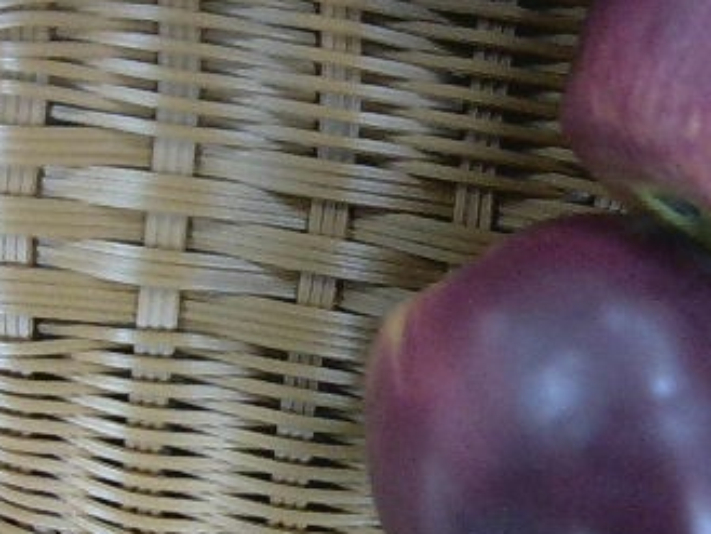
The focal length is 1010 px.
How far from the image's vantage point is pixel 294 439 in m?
0.230

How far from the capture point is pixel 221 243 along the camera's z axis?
221 millimetres

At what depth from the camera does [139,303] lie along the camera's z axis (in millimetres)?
224

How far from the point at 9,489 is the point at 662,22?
6.80 inches

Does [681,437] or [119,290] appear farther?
[119,290]

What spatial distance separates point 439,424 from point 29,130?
0.370 feet

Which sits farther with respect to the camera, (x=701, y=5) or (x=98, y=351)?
(x=98, y=351)

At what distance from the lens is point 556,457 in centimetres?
15.6

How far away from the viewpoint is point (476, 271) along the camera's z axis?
172 mm

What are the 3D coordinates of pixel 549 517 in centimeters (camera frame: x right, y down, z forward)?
(3.1, 4.0, 15.7)

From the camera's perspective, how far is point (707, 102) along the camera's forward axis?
0.510ft

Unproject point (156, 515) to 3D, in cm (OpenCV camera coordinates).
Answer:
(-4.7, 5.8, 23.5)

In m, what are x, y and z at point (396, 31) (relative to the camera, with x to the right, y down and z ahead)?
(0.009, -0.049, 0.214)

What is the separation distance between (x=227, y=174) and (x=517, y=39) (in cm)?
6.7

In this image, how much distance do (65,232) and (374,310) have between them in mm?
69

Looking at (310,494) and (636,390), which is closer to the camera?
(636,390)

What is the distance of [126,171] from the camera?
0.219 metres

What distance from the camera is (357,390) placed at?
227 mm

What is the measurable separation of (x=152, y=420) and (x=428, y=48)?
102 millimetres

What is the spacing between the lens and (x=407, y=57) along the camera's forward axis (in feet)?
0.704

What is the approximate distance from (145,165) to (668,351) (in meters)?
0.119
